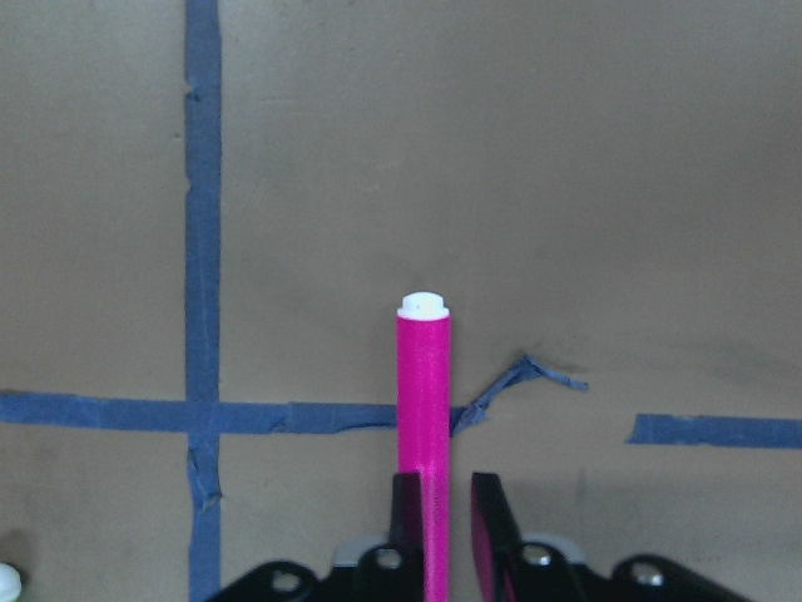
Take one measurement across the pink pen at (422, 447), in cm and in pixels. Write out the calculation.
Actual size ~ 1.5 cm
Edge pixels: (399, 447), (449, 447)
Apparent size = 449 - 399 = 50 px
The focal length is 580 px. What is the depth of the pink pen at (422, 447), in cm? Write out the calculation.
Distance = focal length * actual size / apparent size = 580 * 1.5 / 50 = 17.4 cm
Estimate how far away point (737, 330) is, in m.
0.182
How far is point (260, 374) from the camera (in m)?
0.177
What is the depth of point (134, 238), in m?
0.170
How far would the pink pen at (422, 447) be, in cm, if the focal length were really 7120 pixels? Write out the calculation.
Distance = focal length * actual size / apparent size = 7120 * 1.5 / 50 = 213.6 cm
